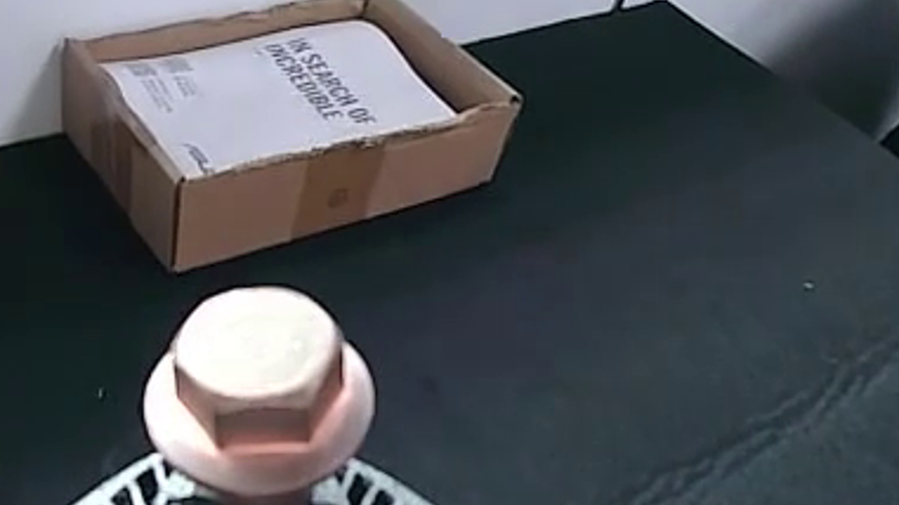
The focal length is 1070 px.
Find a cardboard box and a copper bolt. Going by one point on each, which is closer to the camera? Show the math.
Cardboard box: pixel (215, 218), depth ≈ 45.1 cm
Copper bolt: pixel (258, 397), depth ≈ 10.2 cm
Compare the depths: 10.2 < 45.1
Answer: copper bolt
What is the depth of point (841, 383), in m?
0.49
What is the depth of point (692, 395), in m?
0.47
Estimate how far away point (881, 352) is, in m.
0.52
